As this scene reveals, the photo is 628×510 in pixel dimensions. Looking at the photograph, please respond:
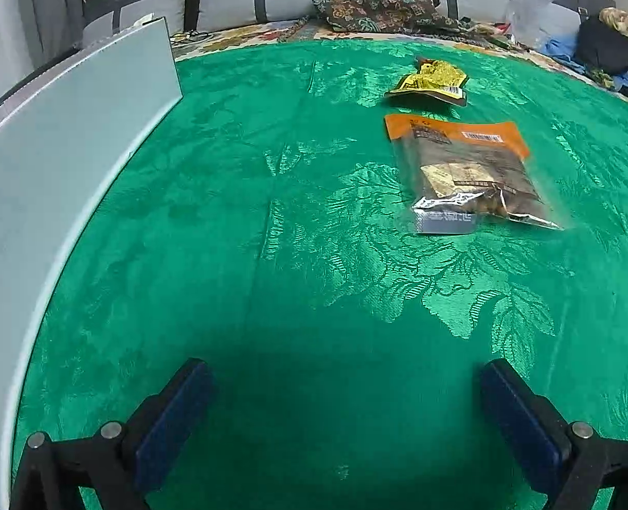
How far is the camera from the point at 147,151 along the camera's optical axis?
0.23m

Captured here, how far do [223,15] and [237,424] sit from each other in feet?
4.21

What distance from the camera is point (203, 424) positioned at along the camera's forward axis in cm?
10.1

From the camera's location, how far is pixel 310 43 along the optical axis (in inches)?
15.41

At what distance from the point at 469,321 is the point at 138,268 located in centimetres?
16.3

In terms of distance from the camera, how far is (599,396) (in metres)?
0.09

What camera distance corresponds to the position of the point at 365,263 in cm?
14.0

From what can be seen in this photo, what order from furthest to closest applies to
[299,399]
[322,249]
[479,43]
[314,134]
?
1. [479,43]
2. [314,134]
3. [322,249]
4. [299,399]

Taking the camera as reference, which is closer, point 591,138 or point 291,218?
point 291,218

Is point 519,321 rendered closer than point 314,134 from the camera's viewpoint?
Yes

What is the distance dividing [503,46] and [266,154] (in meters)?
1.00

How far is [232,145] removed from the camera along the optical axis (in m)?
0.21

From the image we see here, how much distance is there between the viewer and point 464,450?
0.09 metres

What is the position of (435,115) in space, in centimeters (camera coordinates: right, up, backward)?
(9.6, 11.5, -22.7)

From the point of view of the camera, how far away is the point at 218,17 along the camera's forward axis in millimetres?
902

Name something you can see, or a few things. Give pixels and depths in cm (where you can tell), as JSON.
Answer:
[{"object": "white box wall", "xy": [32, 205]}, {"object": "green cloth", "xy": [320, 246], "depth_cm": 14.8}, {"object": "orange-topped snack bag", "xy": [469, 169], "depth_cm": 15.2}, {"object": "yellow packet", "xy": [431, 82], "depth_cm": 23.6}]

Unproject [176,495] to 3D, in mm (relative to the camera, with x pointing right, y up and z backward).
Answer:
(-53, -86, -83)

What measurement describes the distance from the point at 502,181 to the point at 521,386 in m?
0.11
